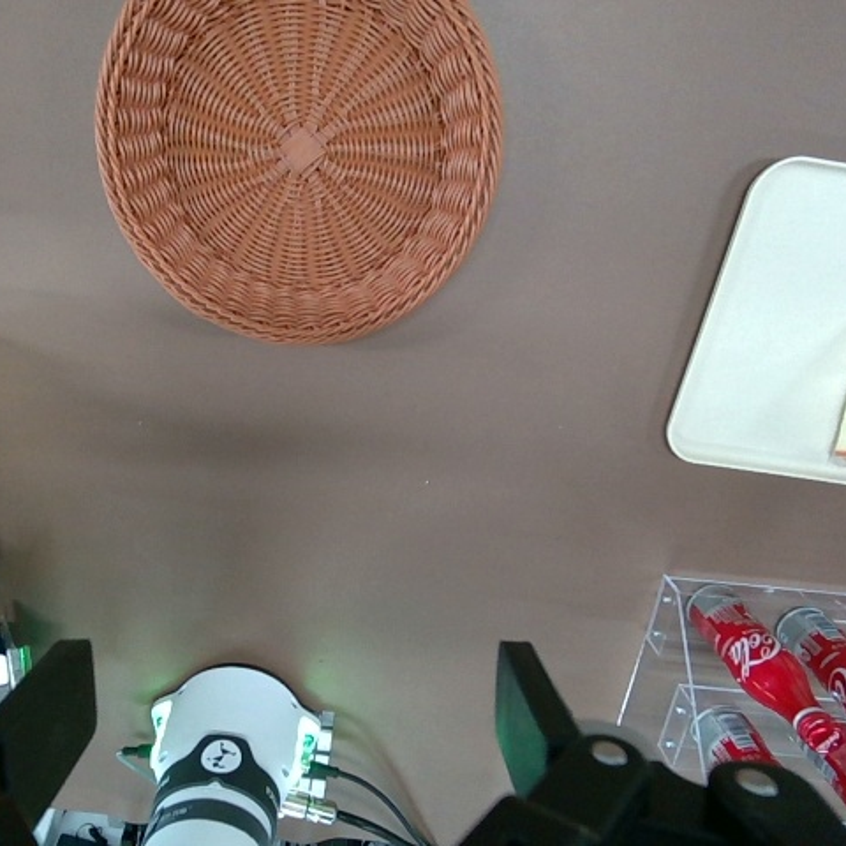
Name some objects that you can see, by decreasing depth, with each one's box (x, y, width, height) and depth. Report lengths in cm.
- red cola bottle: [693, 705, 86, 62]; 62.2 cm
- red cola bottle: [687, 585, 133, 143]; 59.3 cm
- round wicker basket: [95, 0, 406, 344]; 54.0 cm

